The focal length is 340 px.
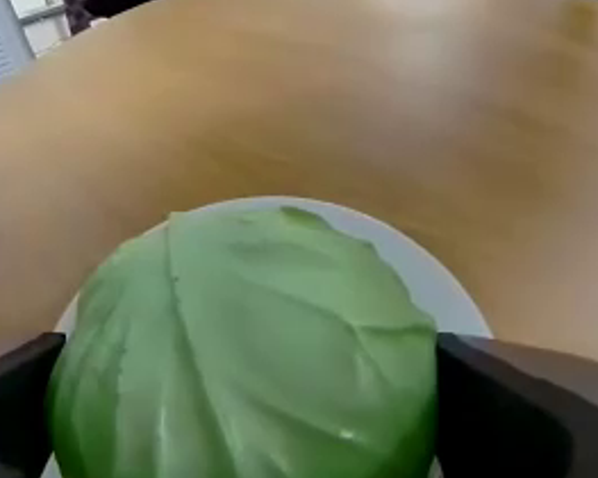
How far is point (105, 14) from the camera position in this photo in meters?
1.659

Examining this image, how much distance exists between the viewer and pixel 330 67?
238 millimetres

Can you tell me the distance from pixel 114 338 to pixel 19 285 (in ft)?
0.348

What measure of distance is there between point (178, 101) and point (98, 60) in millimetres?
152

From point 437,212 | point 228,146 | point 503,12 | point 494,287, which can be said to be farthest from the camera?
point 503,12

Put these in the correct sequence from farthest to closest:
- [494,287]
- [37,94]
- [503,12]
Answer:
1. [503,12]
2. [37,94]
3. [494,287]

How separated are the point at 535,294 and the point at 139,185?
19.3 centimetres

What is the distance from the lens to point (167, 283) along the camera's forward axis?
8.2 cm

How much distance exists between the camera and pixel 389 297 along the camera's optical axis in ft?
0.314

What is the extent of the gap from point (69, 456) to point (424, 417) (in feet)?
0.288

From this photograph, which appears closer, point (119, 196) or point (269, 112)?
point (119, 196)

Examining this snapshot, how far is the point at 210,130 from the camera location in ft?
0.647

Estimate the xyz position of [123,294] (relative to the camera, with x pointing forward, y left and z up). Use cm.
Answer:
(8.1, 4.4, -1.6)

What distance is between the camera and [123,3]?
1642 millimetres

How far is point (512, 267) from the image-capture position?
5.48 inches

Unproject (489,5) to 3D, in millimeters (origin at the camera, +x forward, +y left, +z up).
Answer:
(324, -235, 256)

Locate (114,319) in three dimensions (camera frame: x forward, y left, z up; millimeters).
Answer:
(78, 44, -22)

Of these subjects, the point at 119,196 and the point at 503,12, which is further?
the point at 503,12

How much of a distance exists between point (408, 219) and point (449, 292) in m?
0.040

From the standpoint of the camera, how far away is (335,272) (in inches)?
3.66

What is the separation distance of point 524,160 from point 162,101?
0.777 feet

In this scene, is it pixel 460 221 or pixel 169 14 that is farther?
pixel 169 14

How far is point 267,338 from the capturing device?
0.077 m
